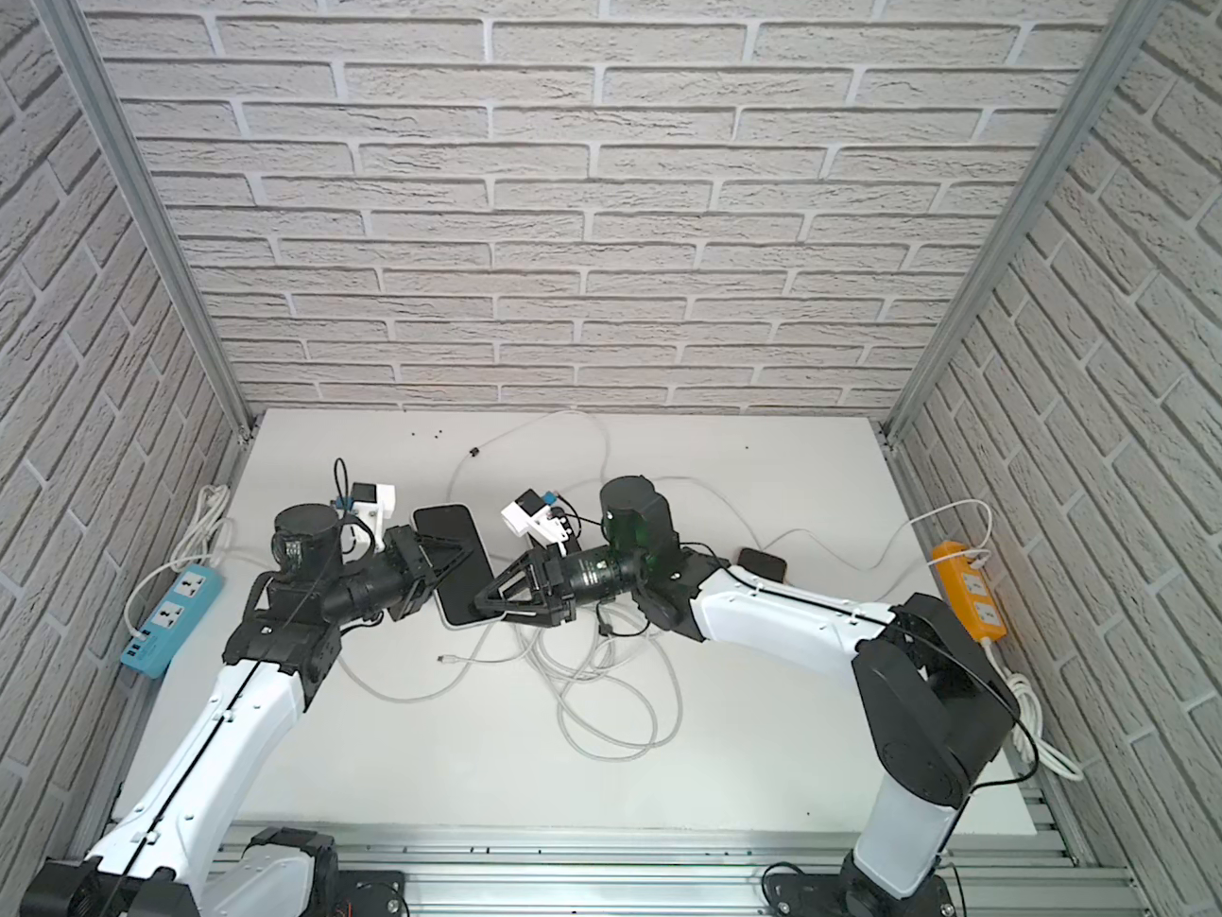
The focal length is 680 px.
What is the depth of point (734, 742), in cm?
87.4
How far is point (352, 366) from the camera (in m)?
1.173
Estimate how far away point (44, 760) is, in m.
0.769
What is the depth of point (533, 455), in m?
1.195
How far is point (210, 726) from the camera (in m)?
0.502
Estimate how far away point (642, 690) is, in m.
0.921
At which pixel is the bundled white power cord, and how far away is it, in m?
(203, 540), 1.087 m
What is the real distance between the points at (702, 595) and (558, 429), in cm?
63.0
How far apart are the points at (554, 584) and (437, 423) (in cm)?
61.7
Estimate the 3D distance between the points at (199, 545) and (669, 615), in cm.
77.7
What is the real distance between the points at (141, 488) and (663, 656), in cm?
76.1
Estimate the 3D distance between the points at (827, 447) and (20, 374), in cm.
115.9
